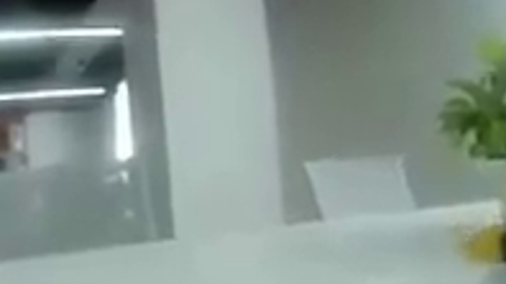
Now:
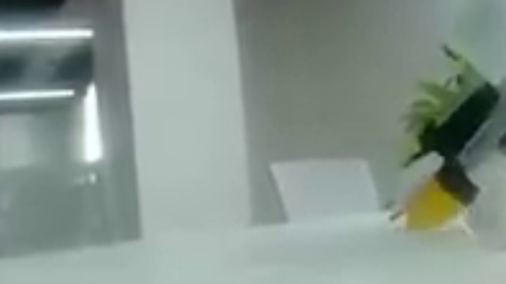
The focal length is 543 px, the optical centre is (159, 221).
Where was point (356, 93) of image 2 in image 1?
[387, 91]
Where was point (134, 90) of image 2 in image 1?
[165, 88]
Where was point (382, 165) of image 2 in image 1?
[416, 163]
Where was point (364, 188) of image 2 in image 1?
[398, 186]
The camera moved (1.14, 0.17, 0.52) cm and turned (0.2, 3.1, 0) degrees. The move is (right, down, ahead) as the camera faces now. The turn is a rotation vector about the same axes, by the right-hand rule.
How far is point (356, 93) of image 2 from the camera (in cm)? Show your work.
In image 1: (387, 91)
Lens distortion: too large to triangulate
Estimated depth ~ 251.9 cm
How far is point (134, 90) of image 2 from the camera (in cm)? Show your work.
In image 1: (165, 88)
Lens distortion: small
Without the rotation = (165, 88) rotated by (-0.2, -3.1, 0) degrees = (136, 90)
Disparity in x = 136 - 134 = 2 px, too small to triangulate
Estimated depth ~ 311.6 cm
